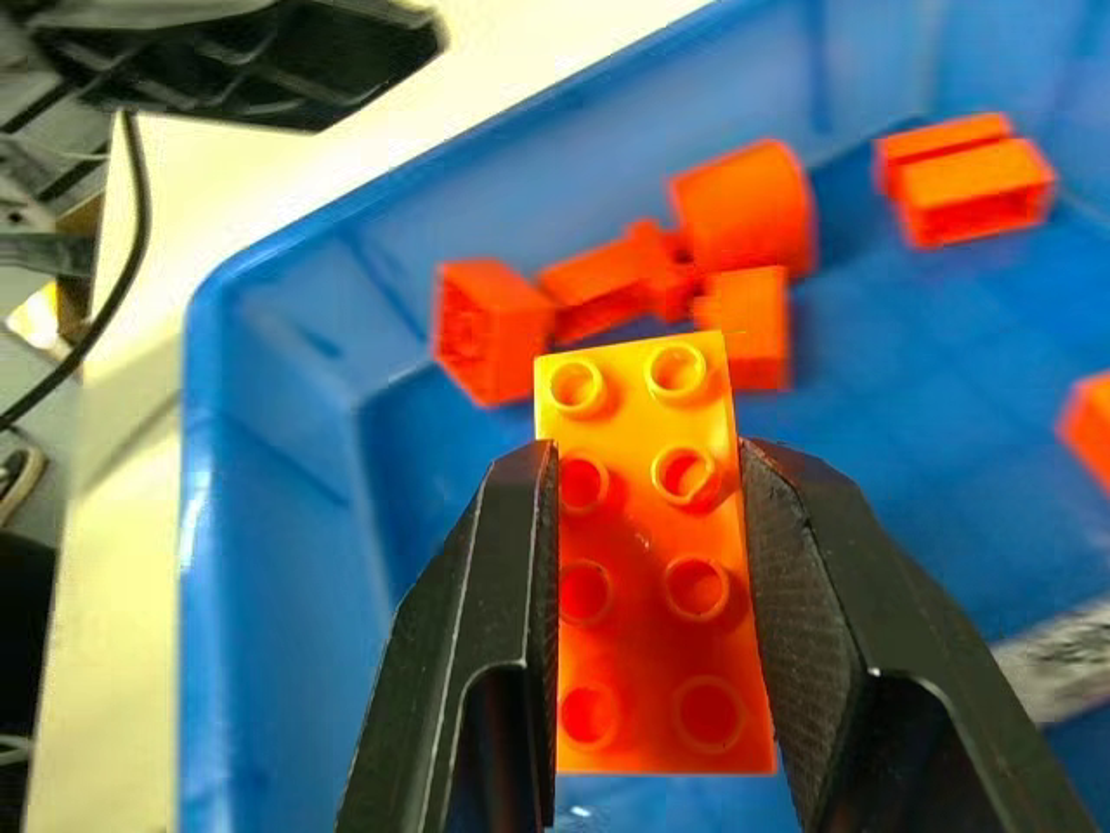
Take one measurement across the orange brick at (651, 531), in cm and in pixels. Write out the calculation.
Actual size ~ 5.9 cm
Edges: (639, 340), (667, 774)
Apparent size = sqrt((667 - 639)**2 + (774 - 340)**2) = 435 px
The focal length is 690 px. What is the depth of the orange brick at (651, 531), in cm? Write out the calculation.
Distance = focal length * actual size / apparent size = 690 * 5.9 / 435 = 9.4 cm
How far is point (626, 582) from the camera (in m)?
0.092
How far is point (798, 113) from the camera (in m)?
0.214
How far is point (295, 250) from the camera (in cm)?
18.8
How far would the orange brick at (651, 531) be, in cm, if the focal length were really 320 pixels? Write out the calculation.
Distance = focal length * actual size / apparent size = 320 * 5.9 / 435 = 4.3 cm
